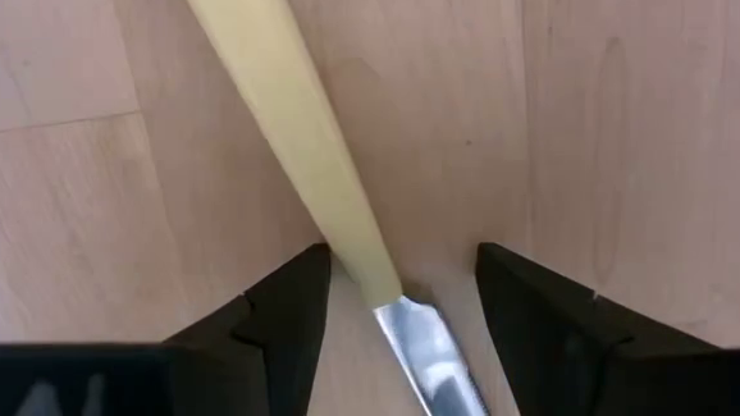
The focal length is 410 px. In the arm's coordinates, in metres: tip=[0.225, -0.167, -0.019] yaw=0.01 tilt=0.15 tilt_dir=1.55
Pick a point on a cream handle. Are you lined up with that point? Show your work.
Cream handle: at (289, 109)
Spot straight below the gripper: (402, 257)
Error right in the picture ≈ -0.027 m
Error up in the picture ≈ 0.038 m
Picture right, in the arm's axes = (cos(yaw), sin(yaw)) = (cos(0.01), sin(0.01)) = (1.000, 0.010)
Picture up, in the arm's axes = (-sin(yaw), cos(yaw)) = (-0.010, 1.000)
Move = error right · picture right + error up · picture up = -0.027 · (1.000, 0.010) + 0.038 · (-0.010, 1.000) = (-0.027, 0.038) m
Goal = tip + move = (0.225, -0.167) + (-0.027, 0.038) = (0.198, -0.129) m
Distance to move = √((-0.027)² + 0.038²) = 0.047 m
Lined up (within 0.02 m)? 0.047 ≥ 0.02, so no
